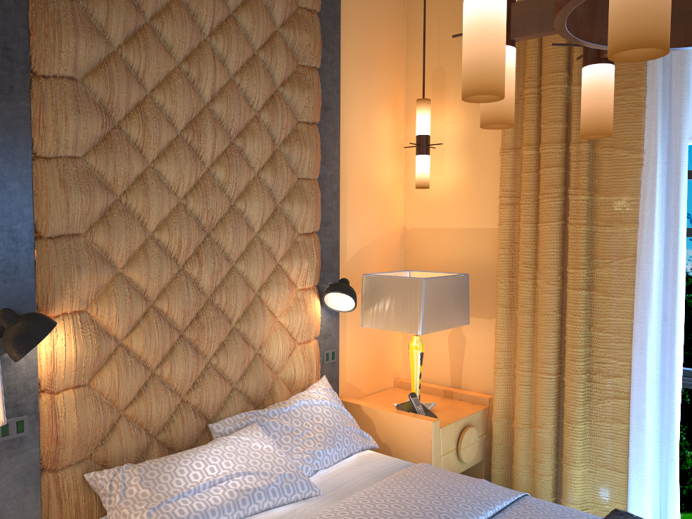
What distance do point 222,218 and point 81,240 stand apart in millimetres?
695

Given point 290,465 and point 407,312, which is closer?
point 290,465

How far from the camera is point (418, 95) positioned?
4.03 m

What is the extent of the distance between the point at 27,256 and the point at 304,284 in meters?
1.42

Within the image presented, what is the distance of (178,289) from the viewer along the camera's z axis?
2717 mm

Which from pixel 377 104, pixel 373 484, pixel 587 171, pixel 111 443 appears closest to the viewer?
pixel 111 443

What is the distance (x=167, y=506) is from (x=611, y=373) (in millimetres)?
2216

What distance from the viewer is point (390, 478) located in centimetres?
273

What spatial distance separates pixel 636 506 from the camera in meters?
3.07

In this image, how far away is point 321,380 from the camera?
338cm

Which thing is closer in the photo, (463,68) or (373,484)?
(463,68)

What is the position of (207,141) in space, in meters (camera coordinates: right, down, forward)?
(-0.62, -0.53, 2.80)

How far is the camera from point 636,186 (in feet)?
10.0

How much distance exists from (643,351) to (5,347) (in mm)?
2769

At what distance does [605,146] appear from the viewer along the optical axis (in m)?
3.12

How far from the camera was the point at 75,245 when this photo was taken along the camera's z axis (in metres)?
2.37

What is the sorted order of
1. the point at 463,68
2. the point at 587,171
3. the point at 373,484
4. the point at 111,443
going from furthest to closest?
1. the point at 587,171
2. the point at 373,484
3. the point at 111,443
4. the point at 463,68

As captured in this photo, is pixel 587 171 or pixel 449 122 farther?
pixel 449 122

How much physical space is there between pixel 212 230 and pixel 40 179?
0.79 meters

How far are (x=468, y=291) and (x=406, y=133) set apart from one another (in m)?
1.18

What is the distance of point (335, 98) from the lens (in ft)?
11.5

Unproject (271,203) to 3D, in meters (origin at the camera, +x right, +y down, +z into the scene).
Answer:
(-0.37, -0.28, 3.11)

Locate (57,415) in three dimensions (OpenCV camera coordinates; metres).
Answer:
(-1.08, 0.59, 2.33)
